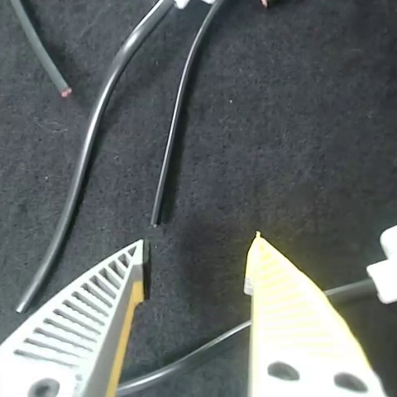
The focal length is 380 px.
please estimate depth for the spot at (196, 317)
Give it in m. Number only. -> 0.133
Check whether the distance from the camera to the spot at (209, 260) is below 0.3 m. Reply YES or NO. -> YES
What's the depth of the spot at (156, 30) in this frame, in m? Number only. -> 0.134
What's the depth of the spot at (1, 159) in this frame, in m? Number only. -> 0.143
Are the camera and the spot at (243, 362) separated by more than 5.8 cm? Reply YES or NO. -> YES
